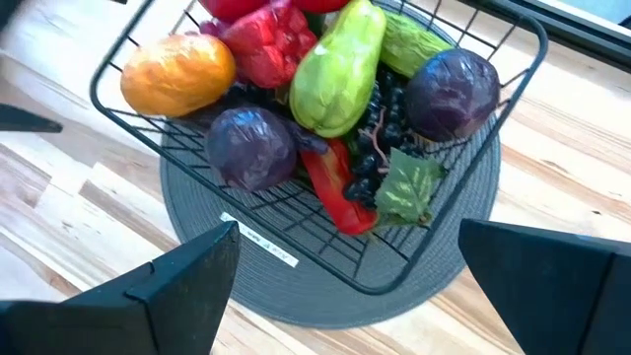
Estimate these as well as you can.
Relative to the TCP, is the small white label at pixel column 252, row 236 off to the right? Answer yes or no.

No

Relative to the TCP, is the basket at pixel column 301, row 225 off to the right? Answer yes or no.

No

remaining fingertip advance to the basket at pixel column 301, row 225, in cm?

Roughly 20.7cm

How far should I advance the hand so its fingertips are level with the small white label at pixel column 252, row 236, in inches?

Roughly 8.2in

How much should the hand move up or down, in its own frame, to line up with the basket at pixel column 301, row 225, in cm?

11.1cm down

